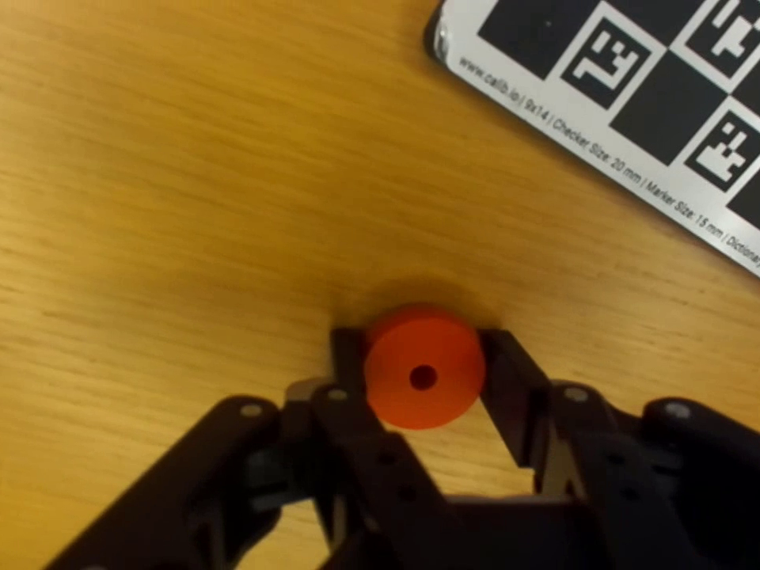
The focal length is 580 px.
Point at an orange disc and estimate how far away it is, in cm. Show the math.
Position in the image: (426, 370)
Endpoints: (425, 306), (425, 428)
Apparent size = 428 - 306 = 122 px
Real size: about 3.6 cm
Depth = focal length * real size / apparent size = 580 * 3.6 / 122 = 17.1 cm
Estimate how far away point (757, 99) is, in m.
0.138
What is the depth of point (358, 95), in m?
0.142
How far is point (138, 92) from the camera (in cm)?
14.0
